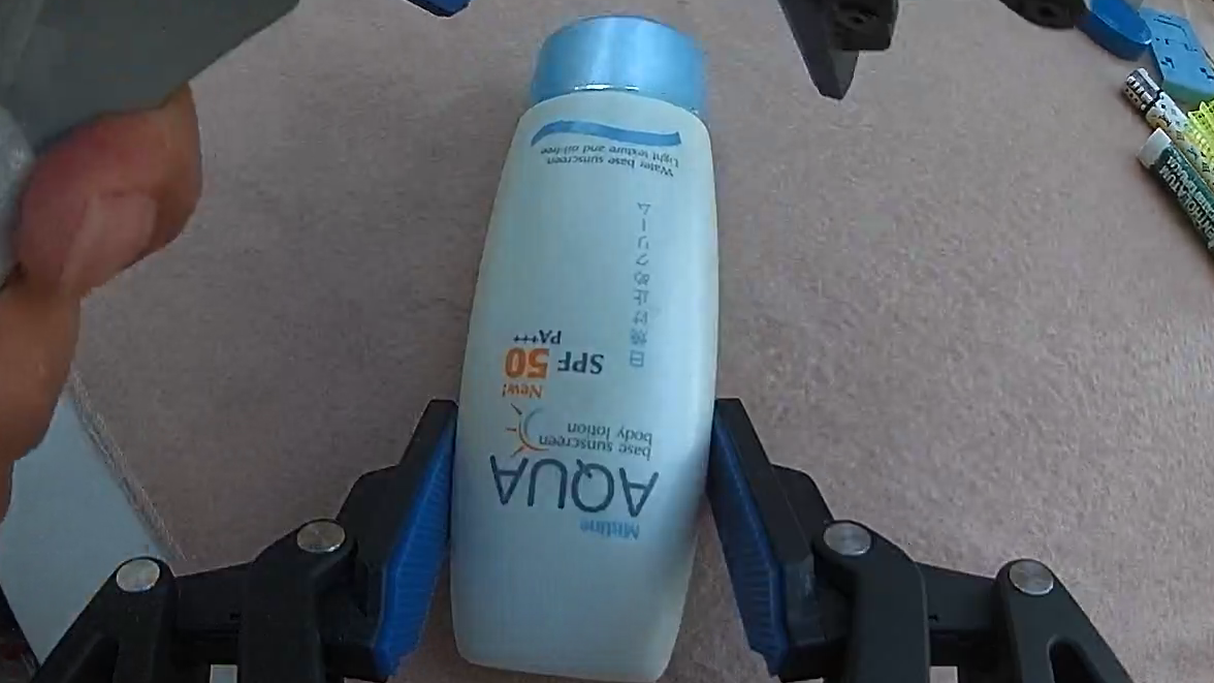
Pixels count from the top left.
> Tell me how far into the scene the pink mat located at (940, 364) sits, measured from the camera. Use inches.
5.2 inches
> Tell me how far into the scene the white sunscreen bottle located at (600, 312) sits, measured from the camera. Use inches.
4.3 inches
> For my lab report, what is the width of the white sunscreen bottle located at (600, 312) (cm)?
4.6 centimetres
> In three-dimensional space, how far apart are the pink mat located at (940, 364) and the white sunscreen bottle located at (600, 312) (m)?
0.087 metres
